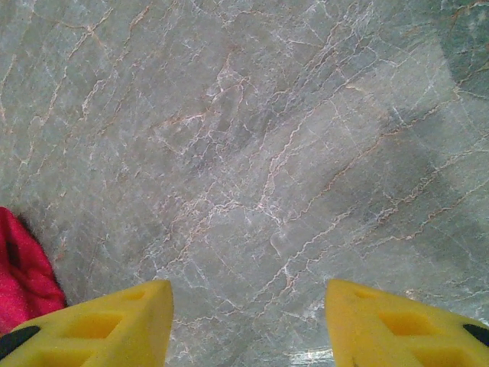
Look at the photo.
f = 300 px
Is the red fabric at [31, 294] left or right of the robot hand?
(A) right
(B) left
(B) left
Point the gripper at the red fabric: going by the camera picture, up or down?
(A) down
(B) up
(A) down
Ignoring left-right and up-down, how far ahead of the fingers along the approach axis is the red fabric?
(A) 27.1 cm
(B) 16.3 cm
(C) 9.8 cm
(B) 16.3 cm
